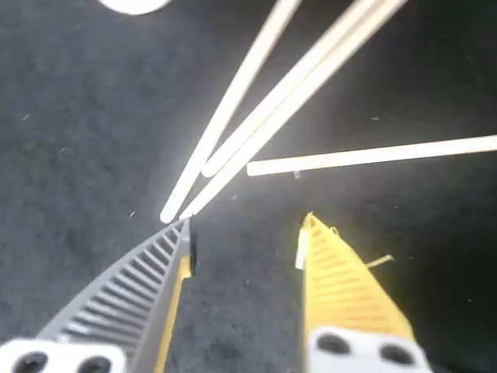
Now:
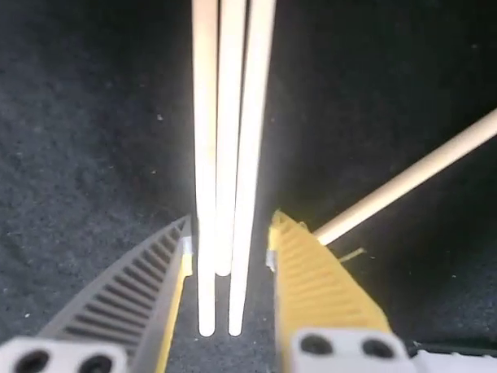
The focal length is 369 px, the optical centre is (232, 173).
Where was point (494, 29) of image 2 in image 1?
out of view
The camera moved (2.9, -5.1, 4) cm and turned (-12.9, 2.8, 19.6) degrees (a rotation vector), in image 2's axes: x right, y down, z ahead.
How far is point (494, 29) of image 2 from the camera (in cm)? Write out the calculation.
In image 1: out of view, so can't triangulate
Depth ≈ 10.0 cm
